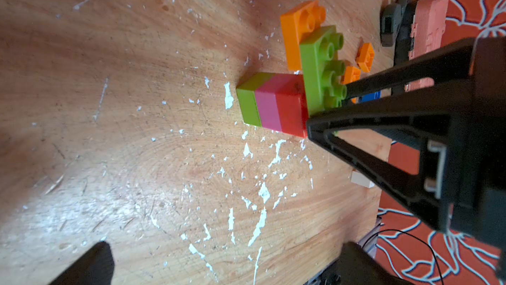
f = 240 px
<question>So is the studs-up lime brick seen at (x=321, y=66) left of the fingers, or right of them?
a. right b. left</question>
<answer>a</answer>
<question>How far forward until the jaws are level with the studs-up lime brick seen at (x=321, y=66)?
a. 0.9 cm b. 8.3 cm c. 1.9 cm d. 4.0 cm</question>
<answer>b</answer>
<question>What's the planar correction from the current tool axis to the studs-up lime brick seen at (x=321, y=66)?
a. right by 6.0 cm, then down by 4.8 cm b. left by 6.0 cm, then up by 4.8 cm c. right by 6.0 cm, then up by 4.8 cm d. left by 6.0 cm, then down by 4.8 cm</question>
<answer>c</answer>
